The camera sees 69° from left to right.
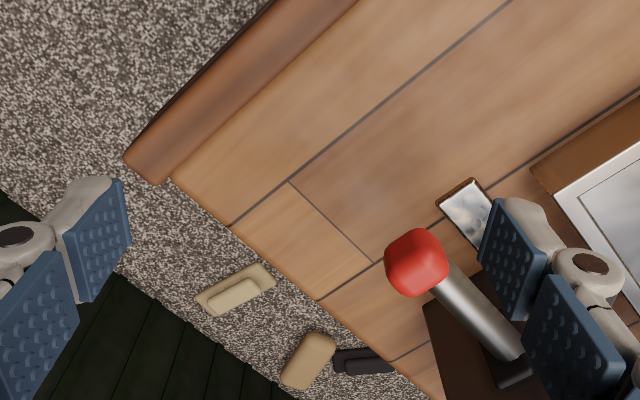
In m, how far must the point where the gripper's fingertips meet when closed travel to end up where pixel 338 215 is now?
0.170

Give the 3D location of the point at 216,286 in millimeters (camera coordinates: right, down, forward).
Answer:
(-274, 229, 1232)

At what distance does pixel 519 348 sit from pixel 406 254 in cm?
10.6

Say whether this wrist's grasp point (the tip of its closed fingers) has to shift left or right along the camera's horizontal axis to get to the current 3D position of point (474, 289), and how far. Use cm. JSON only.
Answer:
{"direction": "right", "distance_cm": 8.5}

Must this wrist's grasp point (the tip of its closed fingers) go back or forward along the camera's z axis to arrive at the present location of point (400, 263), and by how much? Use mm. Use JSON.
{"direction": "forward", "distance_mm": 72}

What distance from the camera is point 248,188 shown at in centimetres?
29.8

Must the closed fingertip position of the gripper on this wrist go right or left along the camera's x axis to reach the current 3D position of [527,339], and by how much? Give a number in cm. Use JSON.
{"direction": "right", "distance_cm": 5.4}

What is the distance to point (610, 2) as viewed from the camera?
24.2 cm

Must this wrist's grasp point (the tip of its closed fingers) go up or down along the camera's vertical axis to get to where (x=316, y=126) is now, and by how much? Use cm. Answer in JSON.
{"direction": "up", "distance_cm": 4.9}

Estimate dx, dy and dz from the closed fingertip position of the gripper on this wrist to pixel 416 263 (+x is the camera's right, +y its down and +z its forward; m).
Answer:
(0.047, 0.023, 0.068)

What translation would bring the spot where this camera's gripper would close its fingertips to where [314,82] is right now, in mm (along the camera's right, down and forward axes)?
(0, -72, 123)

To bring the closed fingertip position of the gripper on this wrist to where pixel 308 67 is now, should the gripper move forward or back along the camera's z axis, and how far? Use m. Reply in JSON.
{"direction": "forward", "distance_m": 0.119}

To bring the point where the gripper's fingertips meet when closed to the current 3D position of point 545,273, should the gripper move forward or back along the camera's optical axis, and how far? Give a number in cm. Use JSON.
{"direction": "back", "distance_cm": 2.5}

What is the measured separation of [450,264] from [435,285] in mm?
13

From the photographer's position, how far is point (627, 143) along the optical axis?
248 mm

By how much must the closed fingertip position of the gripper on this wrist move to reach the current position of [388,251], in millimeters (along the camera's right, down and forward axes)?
(36, 19, 84)

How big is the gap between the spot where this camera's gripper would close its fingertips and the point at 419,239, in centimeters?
9.1

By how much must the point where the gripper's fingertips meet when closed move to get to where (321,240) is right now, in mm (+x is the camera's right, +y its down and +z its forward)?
(5, 22, 179)

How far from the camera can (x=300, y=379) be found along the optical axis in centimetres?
136.1
